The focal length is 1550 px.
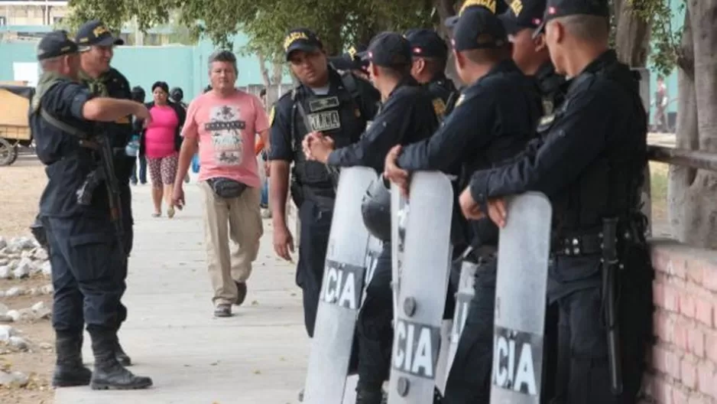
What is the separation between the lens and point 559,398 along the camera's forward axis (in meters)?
5.51

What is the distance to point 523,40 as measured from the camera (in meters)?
6.13

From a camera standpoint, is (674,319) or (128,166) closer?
(674,319)

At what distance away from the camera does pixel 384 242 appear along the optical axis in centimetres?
696

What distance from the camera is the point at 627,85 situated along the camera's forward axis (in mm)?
5332

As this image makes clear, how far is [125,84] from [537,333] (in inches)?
185

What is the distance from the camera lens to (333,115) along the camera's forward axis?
27.9 ft

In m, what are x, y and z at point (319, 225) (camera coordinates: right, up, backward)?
(-0.21, -0.13, -8.48)

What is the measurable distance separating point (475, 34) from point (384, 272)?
164 centimetres

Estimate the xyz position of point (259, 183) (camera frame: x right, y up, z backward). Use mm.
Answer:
(-751, 142, -11789)

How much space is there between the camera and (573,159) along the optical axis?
16.9ft

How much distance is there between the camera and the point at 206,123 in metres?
11.6

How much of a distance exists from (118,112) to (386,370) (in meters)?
2.16

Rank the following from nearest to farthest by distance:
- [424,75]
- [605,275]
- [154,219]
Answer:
[605,275] → [424,75] → [154,219]

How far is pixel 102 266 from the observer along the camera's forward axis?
8648 mm

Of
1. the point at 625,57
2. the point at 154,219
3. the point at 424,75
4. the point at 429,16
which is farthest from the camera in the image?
the point at 154,219

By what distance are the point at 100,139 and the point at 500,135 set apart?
11.5ft

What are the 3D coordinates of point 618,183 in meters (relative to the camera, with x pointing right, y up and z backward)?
(0.89, 0.06, -5.33)

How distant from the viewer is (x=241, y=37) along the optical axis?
6362cm

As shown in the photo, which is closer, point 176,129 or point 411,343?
point 411,343

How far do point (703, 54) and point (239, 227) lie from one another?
3683 millimetres

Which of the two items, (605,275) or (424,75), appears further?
(424,75)

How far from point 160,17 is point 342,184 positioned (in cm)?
1337
